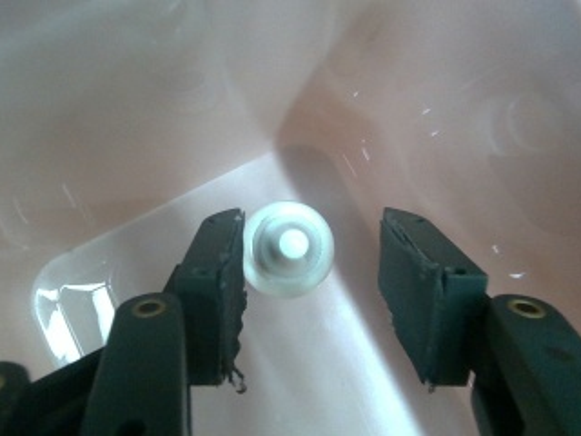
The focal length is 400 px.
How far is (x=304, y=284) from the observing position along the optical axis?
0.314 ft

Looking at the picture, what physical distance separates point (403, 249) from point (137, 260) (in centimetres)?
12.0

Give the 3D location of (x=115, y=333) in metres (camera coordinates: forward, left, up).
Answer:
(0.060, 0.027, -0.018)

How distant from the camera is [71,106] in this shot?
0.080 m

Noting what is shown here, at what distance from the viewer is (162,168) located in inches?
5.29

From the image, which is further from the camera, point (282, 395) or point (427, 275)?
point (282, 395)

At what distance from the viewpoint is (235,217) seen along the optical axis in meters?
0.099

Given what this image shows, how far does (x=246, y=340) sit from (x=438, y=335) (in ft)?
0.346

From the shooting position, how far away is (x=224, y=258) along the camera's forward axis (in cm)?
7.9

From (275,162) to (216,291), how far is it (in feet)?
0.360

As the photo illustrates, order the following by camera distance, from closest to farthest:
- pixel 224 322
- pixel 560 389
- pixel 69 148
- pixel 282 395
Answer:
pixel 560 389
pixel 224 322
pixel 69 148
pixel 282 395

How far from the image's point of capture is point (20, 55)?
0.061 metres

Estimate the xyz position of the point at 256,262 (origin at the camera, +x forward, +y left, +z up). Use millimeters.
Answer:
(95, 8, -11)

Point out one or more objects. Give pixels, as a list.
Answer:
- small white bottle (289,247)

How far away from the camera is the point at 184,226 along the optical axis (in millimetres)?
169

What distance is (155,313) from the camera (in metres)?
0.066

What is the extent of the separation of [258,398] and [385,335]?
0.195 ft

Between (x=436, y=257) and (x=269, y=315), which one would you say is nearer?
(x=436, y=257)
